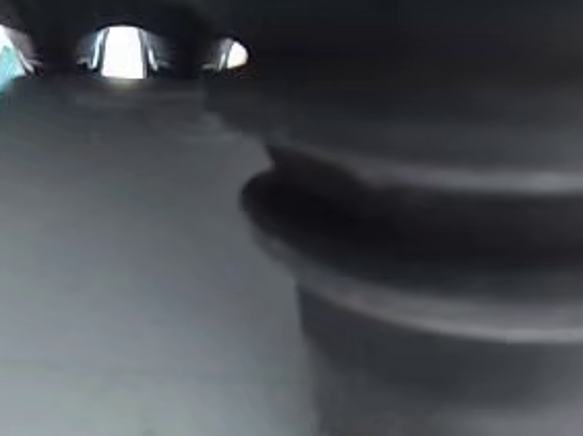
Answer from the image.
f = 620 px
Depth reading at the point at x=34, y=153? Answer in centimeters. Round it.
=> 8 cm
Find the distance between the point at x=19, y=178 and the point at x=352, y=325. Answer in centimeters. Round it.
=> 5 cm
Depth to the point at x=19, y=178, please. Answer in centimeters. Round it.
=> 8 cm
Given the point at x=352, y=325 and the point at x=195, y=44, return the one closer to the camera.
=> the point at x=352, y=325
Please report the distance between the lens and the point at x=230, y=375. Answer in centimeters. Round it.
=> 8 cm
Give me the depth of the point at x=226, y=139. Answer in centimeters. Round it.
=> 9 cm
